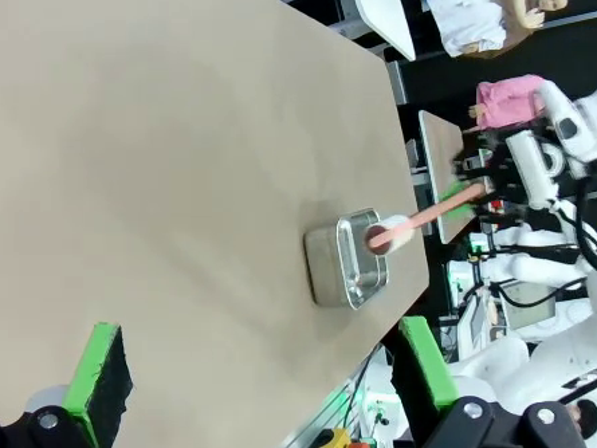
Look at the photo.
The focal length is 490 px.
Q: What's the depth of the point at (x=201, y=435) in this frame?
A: 0.422 m
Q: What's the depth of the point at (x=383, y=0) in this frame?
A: 1.436 m
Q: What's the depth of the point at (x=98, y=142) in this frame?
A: 0.368 m
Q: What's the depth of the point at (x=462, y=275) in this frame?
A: 2.133 m
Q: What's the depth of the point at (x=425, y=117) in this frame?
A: 2.117 m
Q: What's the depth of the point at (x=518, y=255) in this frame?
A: 1.990 m
